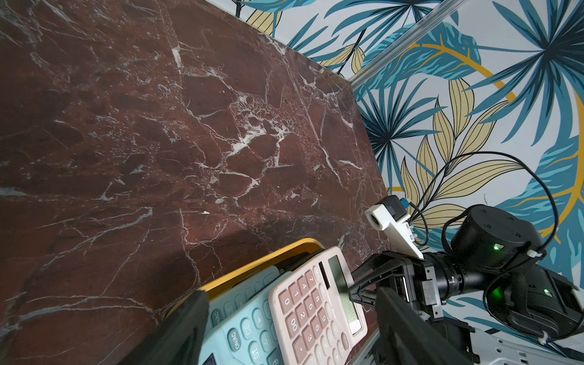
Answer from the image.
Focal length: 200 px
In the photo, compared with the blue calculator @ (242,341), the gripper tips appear higher.
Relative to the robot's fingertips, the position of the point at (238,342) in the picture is lower.
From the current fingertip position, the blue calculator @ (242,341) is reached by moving 1.8 inches left, 4.9 inches down and 1.8 inches forward.
